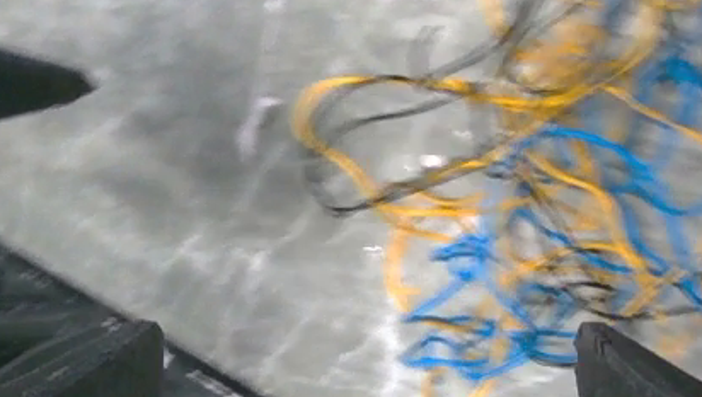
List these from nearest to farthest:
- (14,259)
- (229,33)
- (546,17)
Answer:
(546,17) < (229,33) < (14,259)

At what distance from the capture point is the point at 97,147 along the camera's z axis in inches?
14.71

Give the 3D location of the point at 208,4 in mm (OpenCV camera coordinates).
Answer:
(-60, -82, 322)

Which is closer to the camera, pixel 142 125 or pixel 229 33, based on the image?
pixel 229 33

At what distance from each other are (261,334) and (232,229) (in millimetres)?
50

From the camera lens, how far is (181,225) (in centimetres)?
35.2

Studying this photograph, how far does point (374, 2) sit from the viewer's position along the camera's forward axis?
0.921 ft

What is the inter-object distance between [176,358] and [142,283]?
0.135 ft

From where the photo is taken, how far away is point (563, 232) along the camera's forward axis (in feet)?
0.84

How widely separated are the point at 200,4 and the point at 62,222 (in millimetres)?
150

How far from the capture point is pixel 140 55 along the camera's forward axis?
348 millimetres

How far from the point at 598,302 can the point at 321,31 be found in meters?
0.15

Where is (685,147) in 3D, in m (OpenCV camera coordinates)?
(0.106, -0.016, 0.230)

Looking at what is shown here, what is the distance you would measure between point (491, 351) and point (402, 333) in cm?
3.8

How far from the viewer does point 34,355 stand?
23.8cm

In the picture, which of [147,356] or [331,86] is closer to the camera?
[147,356]

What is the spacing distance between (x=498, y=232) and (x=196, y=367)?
0.17m

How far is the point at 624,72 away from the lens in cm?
23.6

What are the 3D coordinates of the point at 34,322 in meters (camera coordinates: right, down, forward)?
(-0.099, 0.039, 0.235)

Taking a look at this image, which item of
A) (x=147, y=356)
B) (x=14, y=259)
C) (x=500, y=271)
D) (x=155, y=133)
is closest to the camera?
(x=147, y=356)

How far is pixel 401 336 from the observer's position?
298 millimetres

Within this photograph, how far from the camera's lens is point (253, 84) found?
12.46 inches
